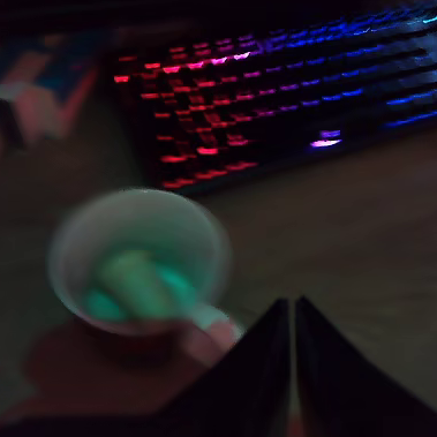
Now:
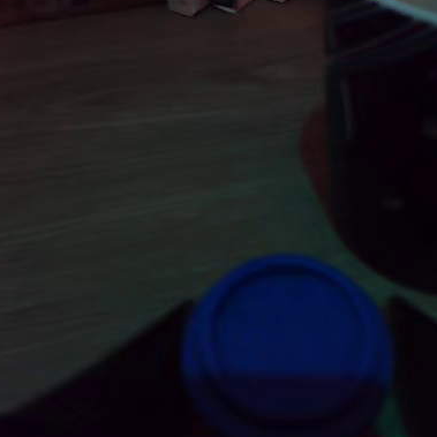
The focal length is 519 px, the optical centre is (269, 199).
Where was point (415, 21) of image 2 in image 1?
[85, 323]
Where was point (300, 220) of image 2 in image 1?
[68, 339]
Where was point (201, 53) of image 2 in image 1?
[3, 201]
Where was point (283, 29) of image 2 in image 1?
[62, 172]
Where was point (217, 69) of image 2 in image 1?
[15, 217]
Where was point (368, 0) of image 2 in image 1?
[68, 308]
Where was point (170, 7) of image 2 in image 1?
out of view
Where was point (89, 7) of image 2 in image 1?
out of view
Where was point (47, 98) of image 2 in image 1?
out of view
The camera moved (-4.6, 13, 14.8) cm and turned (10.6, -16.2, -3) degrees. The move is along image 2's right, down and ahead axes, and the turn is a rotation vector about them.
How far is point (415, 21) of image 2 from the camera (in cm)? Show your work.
In image 1: (85, 323)
Lens distortion: small
Without the rotation = (85, 323) rotated by (-10.6, 16.2, 3) degrees = (224, 414)
Shift in y = 414 - 21 = 393 px
Pixels from centre = 414 - 199 = 215 px
Depth = (focal length * move down - pixels from centre * move ahead) / shift = (519 * 13 - 215 * 14.8) / 393 = (6747 - 3182) / 393 = 3565 / 393 = 9.1 cm
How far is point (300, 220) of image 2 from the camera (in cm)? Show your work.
In image 1: (68, 339)
Lens distortion: small
Without the rotation = (68, 339) rotated by (-10.6, 16.2, 3) degrees = (207, 428)
Shift in y = 428 - 220 = 208 px
Pixels from centre = 428 - 199 = 229 px
Depth = (focal length * move down - pixels from centre * move ahead) / shift = (519 * 13 - 229 * 14.8) / 208 = (6747 - 3389.2) / 208 = 3357.8 / 208 = 16.1 cm
